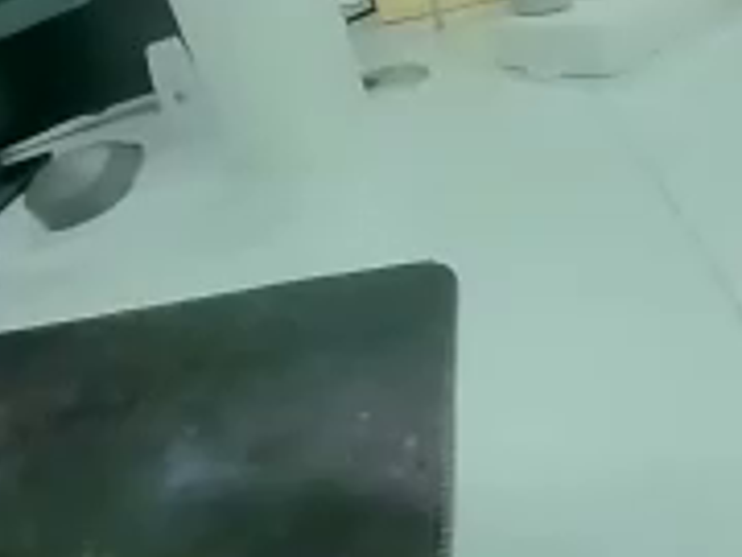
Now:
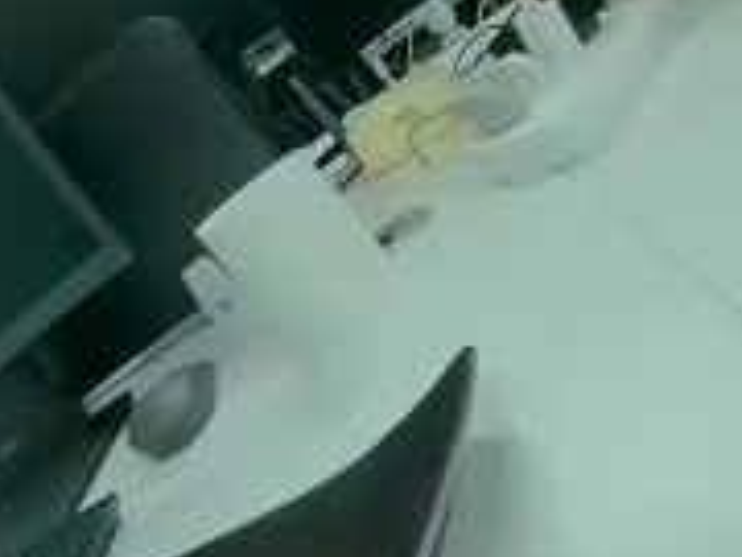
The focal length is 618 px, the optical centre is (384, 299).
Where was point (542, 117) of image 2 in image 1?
[582, 15]
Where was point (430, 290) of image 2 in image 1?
[404, 154]
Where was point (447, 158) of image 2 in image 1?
[465, 28]
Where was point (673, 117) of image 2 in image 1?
[719, 71]
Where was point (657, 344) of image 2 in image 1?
[625, 284]
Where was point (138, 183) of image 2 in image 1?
out of view
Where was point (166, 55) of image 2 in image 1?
out of view
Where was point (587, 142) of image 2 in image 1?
[619, 59]
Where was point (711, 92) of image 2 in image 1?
out of view
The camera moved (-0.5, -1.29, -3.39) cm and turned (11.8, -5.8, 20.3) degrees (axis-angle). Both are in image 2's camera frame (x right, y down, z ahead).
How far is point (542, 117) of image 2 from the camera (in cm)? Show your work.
Same point in image 1: (582, 15)
Lens distortion: too large to triangulate
Depth ≈ 37.1 cm
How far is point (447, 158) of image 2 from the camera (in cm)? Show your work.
Same point in image 1: (465, 28)
Lens distortion: too large to triangulate
Depth ≈ 53.9 cm
